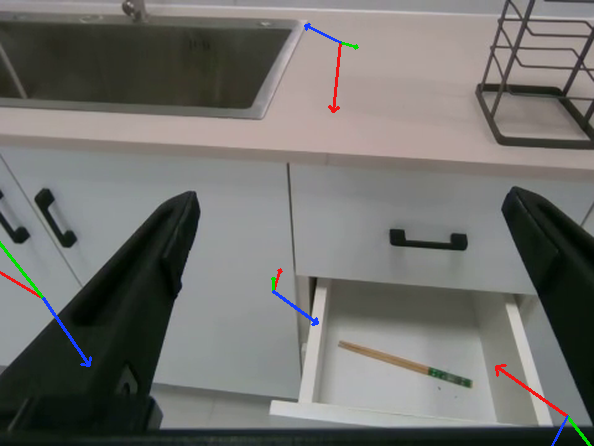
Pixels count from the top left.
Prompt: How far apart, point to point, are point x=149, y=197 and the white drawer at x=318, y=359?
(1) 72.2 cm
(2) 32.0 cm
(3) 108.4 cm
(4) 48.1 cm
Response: 2

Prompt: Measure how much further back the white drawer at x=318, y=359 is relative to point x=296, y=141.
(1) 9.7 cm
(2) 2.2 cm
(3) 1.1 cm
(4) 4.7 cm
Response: 1

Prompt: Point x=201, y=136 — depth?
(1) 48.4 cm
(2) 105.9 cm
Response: 1

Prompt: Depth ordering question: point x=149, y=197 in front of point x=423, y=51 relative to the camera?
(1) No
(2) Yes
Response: 2

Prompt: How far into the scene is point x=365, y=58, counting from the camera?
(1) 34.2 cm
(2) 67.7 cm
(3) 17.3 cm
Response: 2

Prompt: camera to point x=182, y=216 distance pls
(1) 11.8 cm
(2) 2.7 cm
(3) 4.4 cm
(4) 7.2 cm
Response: 1

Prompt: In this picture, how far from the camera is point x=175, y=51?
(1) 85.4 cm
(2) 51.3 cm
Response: 1

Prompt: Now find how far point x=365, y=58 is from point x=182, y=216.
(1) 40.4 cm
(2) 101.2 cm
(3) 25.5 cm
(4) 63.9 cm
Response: 4

